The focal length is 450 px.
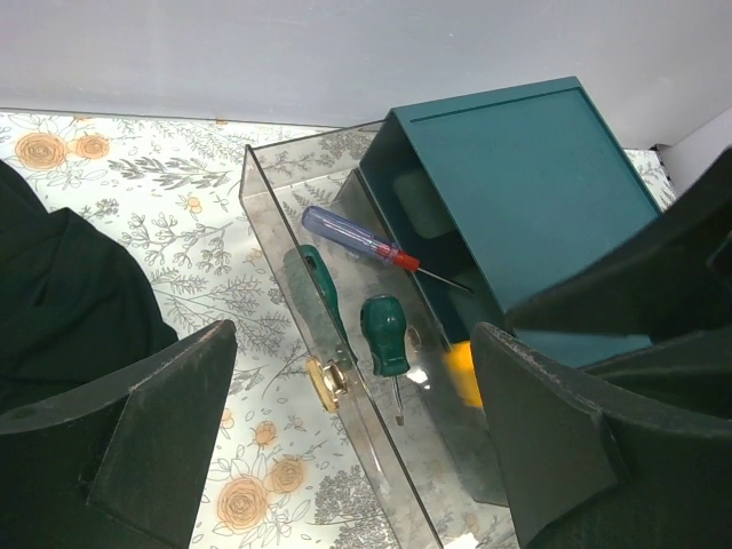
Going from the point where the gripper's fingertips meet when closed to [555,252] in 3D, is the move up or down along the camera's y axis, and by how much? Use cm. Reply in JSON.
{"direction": "up", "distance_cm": 3.9}

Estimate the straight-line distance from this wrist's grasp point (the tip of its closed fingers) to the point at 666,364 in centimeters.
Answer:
11.7

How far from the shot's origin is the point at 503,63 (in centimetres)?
50.9

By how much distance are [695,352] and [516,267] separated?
0.586 feet

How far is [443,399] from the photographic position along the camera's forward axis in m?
0.451

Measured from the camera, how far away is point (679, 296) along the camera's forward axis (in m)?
0.212

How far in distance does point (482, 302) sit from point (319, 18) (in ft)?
0.963

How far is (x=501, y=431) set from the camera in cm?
12.1

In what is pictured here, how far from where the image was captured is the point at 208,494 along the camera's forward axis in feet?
1.162

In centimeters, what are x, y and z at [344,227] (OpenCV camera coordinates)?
(-1.0, -4.1, 36.0)

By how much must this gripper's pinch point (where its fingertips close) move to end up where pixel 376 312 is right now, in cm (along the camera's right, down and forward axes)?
(1.6, 0.7, 18.6)

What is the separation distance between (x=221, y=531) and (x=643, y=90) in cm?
73.6

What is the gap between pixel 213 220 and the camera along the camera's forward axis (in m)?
0.434

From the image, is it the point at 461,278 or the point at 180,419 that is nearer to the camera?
the point at 180,419

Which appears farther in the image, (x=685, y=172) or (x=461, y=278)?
(x=685, y=172)

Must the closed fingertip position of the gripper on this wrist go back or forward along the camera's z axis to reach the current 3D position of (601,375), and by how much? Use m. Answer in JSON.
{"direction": "forward", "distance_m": 0.026}

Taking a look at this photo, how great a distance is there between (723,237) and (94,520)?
0.780 feet

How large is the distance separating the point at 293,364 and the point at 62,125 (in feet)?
1.016

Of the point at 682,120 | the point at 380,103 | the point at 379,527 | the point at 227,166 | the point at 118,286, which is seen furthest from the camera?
the point at 682,120

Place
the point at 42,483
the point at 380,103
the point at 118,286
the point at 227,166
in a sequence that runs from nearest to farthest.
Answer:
the point at 42,483 < the point at 118,286 < the point at 227,166 < the point at 380,103

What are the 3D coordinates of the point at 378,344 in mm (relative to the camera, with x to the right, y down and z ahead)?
(15, 49, 334)

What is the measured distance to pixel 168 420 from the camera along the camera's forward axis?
98 millimetres

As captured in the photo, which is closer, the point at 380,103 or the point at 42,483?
the point at 42,483

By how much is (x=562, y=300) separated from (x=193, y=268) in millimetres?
318

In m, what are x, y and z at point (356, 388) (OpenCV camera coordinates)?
(-0.001, 0.069, 0.283)

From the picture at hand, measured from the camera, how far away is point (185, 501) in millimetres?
109

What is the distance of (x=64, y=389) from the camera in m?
0.322
